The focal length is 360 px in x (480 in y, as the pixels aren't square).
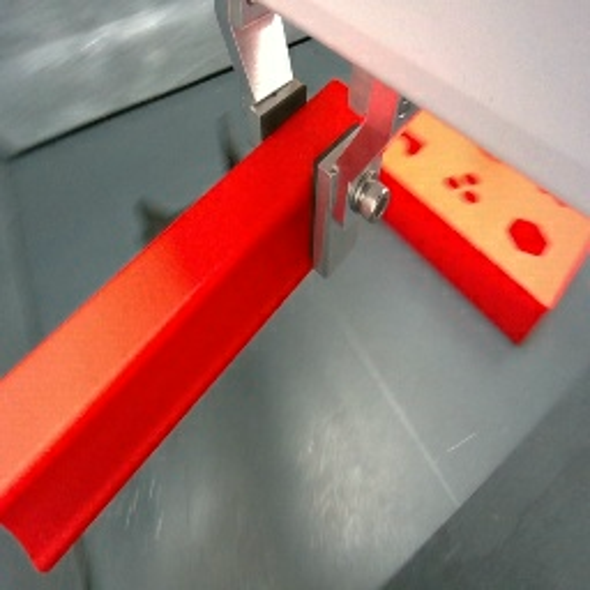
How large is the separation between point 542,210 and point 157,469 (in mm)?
389

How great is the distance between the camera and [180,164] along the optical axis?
0.438 m

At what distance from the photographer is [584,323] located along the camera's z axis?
0.346 meters

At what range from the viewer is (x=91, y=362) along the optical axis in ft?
0.342

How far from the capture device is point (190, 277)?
11.4 centimetres

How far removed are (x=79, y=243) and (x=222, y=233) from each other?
33.2cm

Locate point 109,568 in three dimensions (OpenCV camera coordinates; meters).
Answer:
(-0.127, 0.146, 0.253)

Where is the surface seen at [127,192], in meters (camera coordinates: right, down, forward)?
(-0.187, -0.090, 0.416)

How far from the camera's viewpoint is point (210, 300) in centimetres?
11.6

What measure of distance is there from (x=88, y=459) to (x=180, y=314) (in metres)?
0.041

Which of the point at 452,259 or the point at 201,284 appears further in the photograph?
the point at 452,259

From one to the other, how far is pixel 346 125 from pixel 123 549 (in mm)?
264

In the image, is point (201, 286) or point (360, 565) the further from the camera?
point (360, 565)

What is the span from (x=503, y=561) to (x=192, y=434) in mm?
229

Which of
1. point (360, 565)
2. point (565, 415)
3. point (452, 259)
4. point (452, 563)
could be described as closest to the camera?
point (452, 563)

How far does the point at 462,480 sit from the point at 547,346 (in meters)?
0.139

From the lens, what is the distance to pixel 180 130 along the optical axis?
46.7 cm

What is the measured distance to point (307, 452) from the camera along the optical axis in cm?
29.0

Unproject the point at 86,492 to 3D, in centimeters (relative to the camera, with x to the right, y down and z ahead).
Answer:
(-6.1, 4.4, 10.7)

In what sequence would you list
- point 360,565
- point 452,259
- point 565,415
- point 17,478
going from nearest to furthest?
point 17,478 < point 360,565 < point 565,415 < point 452,259

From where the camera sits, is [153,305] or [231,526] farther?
[231,526]

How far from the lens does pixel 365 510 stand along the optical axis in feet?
0.891

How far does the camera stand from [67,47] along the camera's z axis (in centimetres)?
44.7
